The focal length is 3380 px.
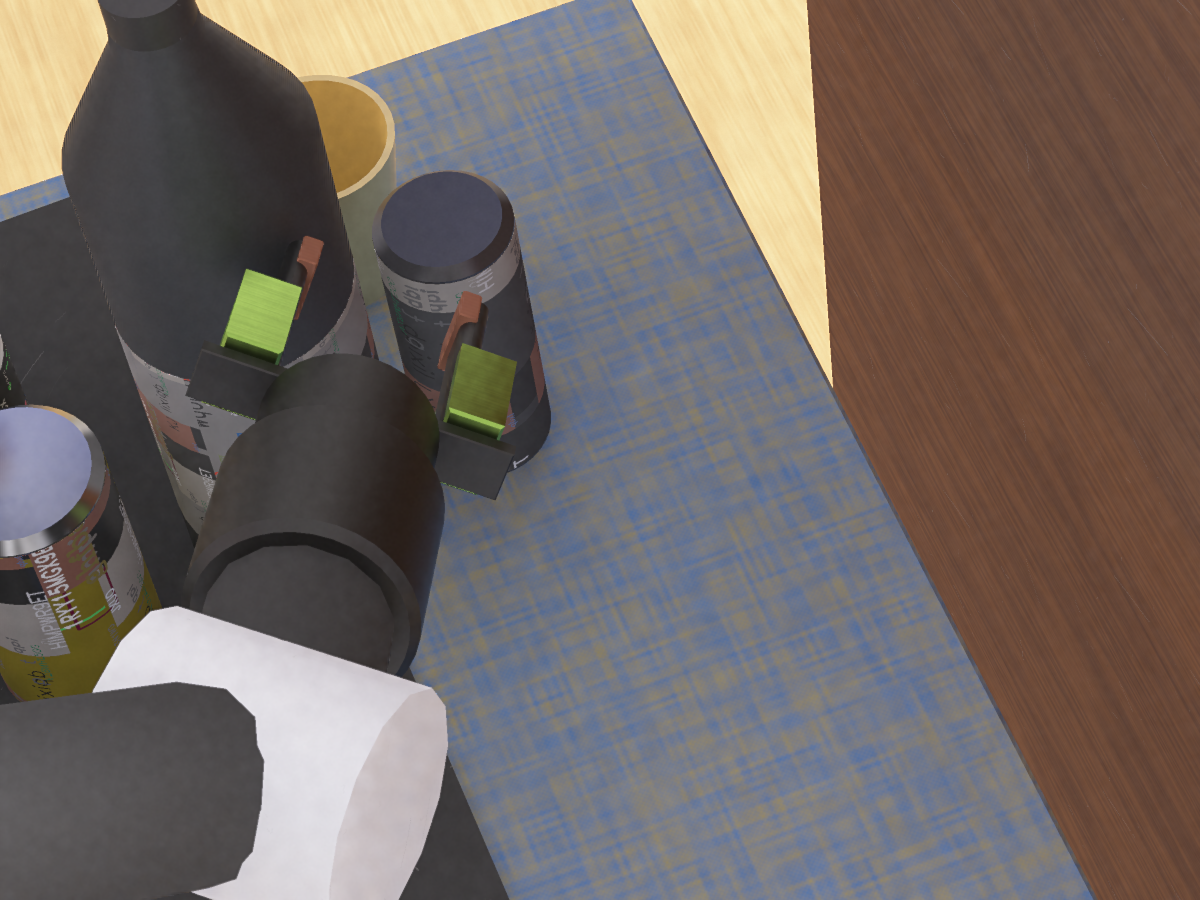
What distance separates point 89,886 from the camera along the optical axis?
852 mm

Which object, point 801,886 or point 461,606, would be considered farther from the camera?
point 461,606

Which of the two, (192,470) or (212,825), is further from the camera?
(192,470)

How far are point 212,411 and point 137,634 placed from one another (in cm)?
28.2

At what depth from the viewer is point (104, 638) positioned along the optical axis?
1249 mm

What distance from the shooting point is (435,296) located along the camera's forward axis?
1238 mm

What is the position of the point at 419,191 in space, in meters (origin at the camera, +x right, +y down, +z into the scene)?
(-0.067, -0.096, 1.251)

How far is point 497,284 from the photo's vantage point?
1245 millimetres

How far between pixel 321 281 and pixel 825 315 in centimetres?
101.8

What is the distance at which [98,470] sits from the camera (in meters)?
1.21

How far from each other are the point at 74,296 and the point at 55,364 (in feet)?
0.12

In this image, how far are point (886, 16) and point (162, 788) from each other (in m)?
0.66

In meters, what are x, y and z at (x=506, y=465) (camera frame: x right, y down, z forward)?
(-0.030, 0.005, 1.082)

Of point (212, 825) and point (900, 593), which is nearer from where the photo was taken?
point (212, 825)

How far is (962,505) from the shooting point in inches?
63.07

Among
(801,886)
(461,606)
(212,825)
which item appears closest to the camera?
(212,825)

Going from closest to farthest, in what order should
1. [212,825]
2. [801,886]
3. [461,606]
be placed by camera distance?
[212,825]
[801,886]
[461,606]

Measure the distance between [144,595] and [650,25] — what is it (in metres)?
1.12

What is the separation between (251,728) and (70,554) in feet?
1.06

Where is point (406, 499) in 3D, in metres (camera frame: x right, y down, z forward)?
(-0.057, 0.015, 1.004)

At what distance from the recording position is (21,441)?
1.22 meters

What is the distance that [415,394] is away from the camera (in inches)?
41.71

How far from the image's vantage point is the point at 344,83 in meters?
1.35
